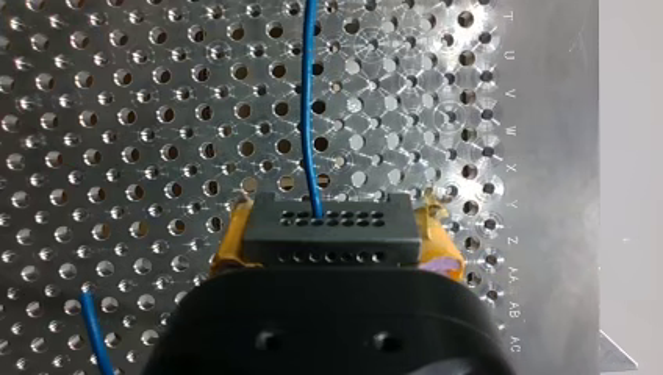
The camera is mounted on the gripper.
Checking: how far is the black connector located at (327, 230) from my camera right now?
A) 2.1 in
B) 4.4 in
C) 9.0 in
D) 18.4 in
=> B) 4.4 in
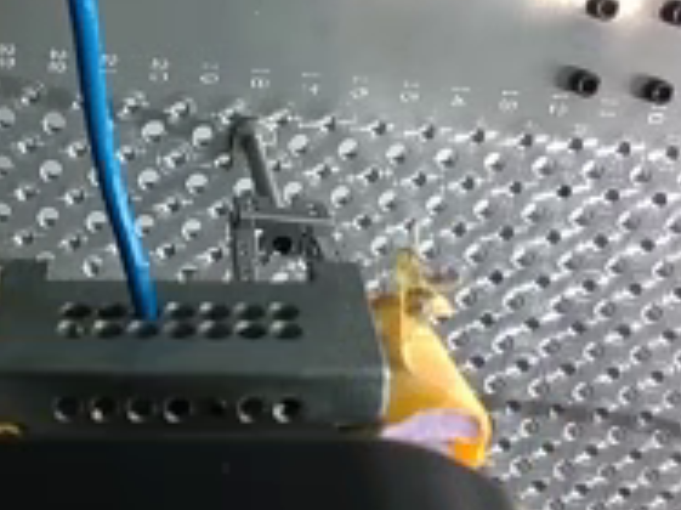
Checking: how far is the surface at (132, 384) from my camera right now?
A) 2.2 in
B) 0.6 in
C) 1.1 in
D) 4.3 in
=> D) 4.3 in
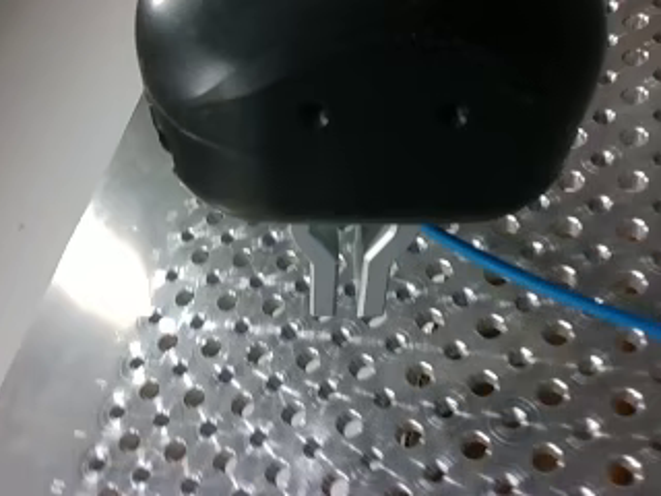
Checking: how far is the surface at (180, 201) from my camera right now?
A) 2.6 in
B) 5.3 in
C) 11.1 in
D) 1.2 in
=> C) 11.1 in
